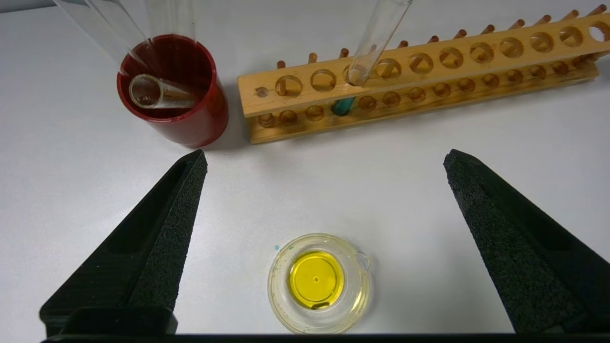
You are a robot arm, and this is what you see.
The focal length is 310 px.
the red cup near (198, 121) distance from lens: 26.7 centimeters
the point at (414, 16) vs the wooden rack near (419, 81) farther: The point at (414, 16)
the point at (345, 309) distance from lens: 30.1 centimeters
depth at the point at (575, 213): 33.2 centimeters
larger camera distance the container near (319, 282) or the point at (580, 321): The container near (319, 282)
